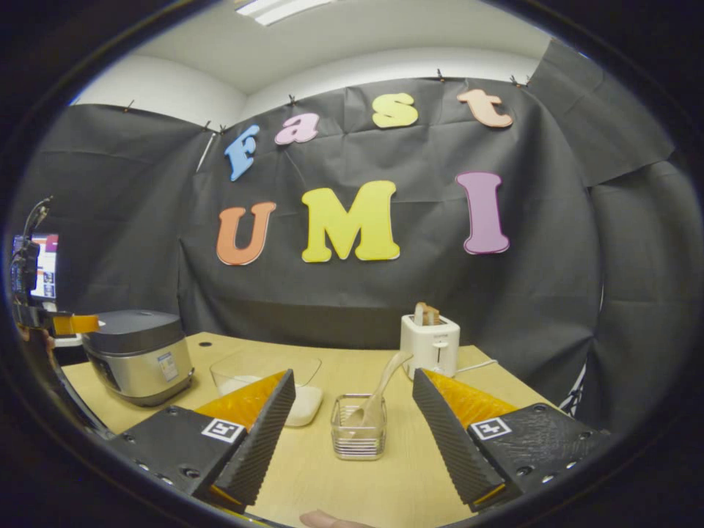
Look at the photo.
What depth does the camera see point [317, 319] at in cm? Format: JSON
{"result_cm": 84.3}

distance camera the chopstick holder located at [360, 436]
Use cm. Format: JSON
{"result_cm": 23.9}

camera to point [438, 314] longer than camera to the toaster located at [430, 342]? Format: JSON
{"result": true}

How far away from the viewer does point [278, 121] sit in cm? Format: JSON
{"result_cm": 104.9}

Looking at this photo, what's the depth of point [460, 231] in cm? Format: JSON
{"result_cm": 70.0}

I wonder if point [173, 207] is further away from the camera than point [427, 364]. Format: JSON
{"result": true}

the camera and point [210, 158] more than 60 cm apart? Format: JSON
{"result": true}

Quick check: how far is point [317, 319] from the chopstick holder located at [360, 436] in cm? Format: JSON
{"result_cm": 62.0}

